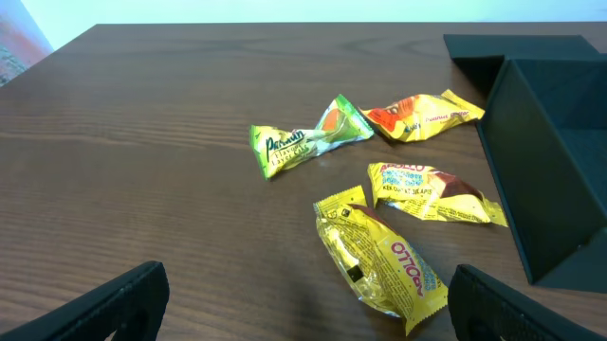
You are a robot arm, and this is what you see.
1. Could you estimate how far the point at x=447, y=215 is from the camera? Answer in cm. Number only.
25.6
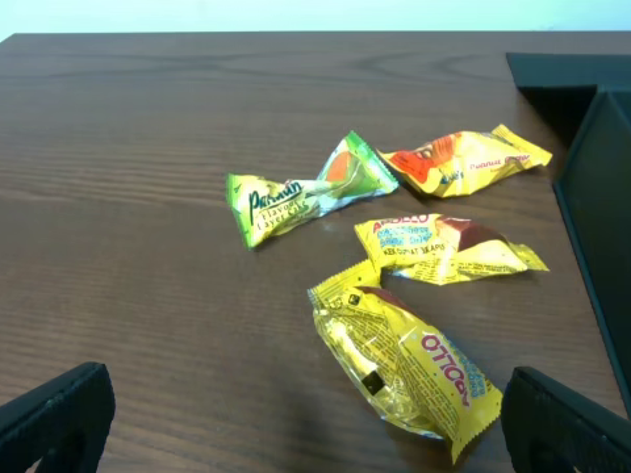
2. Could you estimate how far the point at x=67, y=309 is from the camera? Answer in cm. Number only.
27.3
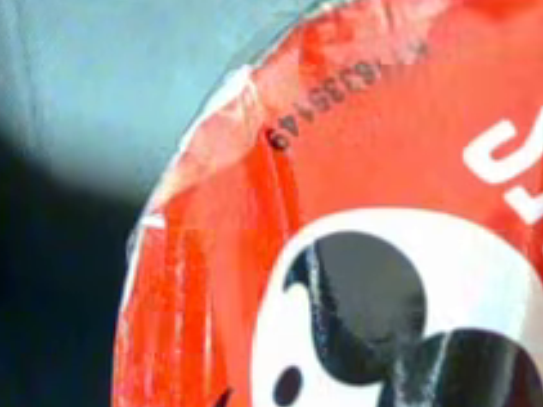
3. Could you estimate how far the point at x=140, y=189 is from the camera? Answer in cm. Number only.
21.2
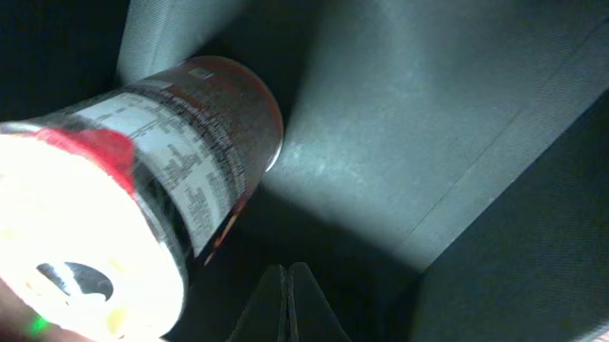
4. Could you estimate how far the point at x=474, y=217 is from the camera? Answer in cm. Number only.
17.6
